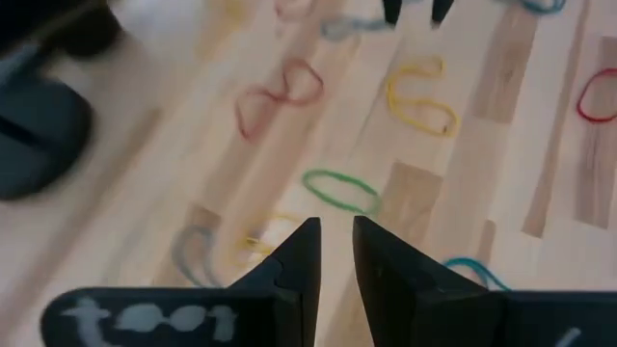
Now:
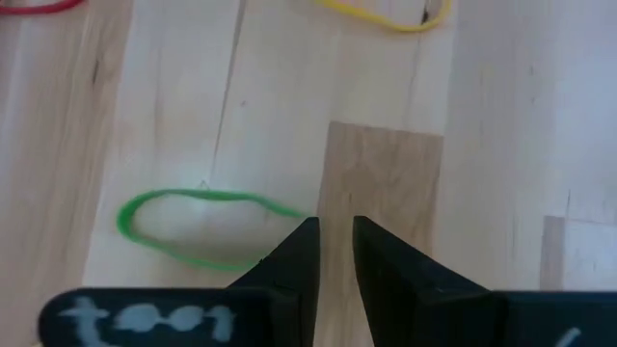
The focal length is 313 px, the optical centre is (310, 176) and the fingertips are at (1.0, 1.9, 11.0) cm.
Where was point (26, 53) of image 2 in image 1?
[283, 117]
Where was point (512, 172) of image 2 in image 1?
[473, 200]
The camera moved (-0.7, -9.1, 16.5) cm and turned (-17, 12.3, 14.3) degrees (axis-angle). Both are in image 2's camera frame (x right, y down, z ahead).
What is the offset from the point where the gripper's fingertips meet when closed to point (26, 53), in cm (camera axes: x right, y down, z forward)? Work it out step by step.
Same point in image 1: (283, 117)
Lens distortion: small
Corrected for the turn = (283, 117) rotated by (17, -12.3, -14.3) degrees = (177, 26)
Parallax in x = 177 - 26 = 151 px
Pixels from centre = 177 - 310 = -133 px
Depth = (focal length * move right - pixels from centre * move ahead) / parallax = (313 * (-0.7) - (-133) * 16.5) / 151 = (-219.1 - (-2194.5)) / 151 = 1975.4 / 151 = 13.1 cm
Right of the camera = (x - centre x) * depth / focal length = (26 - 310) * 13.1 / 313 = -11.9 cm
Down from the camera = (y - centre y) * depth / focal length = (53 - 176) * 13.1 / 313 = -5.1 cm
Offset = (right, down, depth) - fingertips = (-11.9, -5.1, 13.1) - (1.0, 1.9, 11.0) = (-12.9, -7.0, 2.1) cm
Would closing now pinch that exact spot? no
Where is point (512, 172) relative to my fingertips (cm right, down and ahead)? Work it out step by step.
Same point in image 1: (473, 200)
Lens distortion: small
Corrected for the turn = (473, 200) rotated by (17, -12.3, -14.3) degrees = (389, 77)
Parallax in x = 389 - 512 = -123 px
Pixels from centre = 389 - 310 = 79 px
Depth = (focal length * move right - pixels from centre * move ahead) / parallax = (313 * (-0.7) - 79 * 16.5) / (-123) = (-219.1 - 1303.5) / (-123) = -1522.6 / (-123) = 12.4 cm
Right of the camera = (x - centre x) * depth / focal length = (512 - 310) * 12.4 / 313 = 8.0 cm
Down from the camera = (y - centre y) * depth / focal length = (172 - 176) * 12.4 / 313 = -0.2 cm
Offset = (right, down, depth) - fingertips = (8.0, -0.2, 12.4) - (1.0, 1.9, 11.0) = (7.0, -2.1, 1.4) cm
Would closing now pinch that exact spot? no
